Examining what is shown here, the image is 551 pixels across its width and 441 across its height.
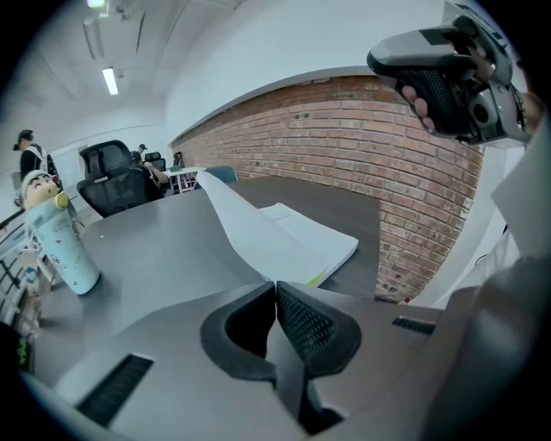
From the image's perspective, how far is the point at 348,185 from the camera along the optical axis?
74.3cm

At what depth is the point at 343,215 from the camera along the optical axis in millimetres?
416

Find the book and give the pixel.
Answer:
[304, 245]

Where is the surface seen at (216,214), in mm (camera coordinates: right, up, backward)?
(-184, 12, -397)

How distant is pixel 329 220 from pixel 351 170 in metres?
0.525

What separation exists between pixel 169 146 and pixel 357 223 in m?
5.088

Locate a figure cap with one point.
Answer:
[39, 189]

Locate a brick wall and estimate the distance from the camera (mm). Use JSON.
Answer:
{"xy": [362, 146], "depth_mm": 614}

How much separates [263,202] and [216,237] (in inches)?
9.82

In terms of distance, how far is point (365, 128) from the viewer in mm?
564

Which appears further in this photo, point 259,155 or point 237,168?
point 237,168

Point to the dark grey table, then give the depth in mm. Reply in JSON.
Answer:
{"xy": [156, 250], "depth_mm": 226}

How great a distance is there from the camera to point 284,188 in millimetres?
708

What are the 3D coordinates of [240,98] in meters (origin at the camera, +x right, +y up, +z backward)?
(-0.299, 1.053, -0.901)

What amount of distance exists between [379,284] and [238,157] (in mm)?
1731

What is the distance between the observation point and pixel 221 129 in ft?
4.483

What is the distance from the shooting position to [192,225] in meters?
0.329

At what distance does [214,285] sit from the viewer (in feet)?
0.576

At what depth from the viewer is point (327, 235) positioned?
272mm

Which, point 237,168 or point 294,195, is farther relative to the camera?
point 237,168
